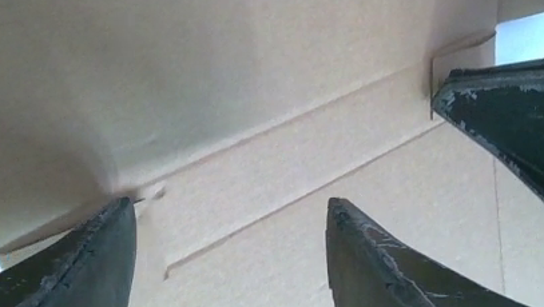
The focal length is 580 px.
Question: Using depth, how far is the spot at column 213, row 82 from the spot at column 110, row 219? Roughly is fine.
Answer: 5 cm

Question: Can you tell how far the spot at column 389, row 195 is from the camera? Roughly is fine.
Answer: 22 cm

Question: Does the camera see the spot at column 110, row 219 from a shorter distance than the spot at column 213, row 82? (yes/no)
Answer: yes

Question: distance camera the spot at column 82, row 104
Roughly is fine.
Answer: 14 cm

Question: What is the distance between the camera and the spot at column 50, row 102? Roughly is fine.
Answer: 13 cm

